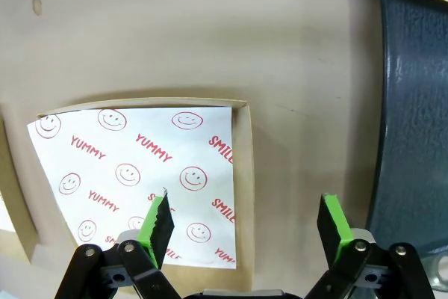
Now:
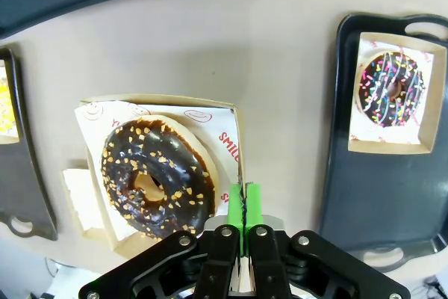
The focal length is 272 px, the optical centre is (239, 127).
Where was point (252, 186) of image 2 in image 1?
moved
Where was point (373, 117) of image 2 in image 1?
out of view
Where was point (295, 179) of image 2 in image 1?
[307, 102]
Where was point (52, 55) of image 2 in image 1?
out of view
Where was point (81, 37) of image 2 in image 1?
out of view
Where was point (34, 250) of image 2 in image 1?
out of view
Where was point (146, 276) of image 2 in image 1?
on the gripper
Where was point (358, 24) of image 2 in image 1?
out of view
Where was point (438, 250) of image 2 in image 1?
out of view
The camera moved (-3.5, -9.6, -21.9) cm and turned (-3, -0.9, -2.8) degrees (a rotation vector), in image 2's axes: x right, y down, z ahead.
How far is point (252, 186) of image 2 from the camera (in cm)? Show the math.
Same point in image 1: it moved, so can't triangulate
Depth: about 13.7 cm
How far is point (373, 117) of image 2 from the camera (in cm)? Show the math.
Same point in image 1: out of view, so can't triangulate
Depth: about 29.7 cm
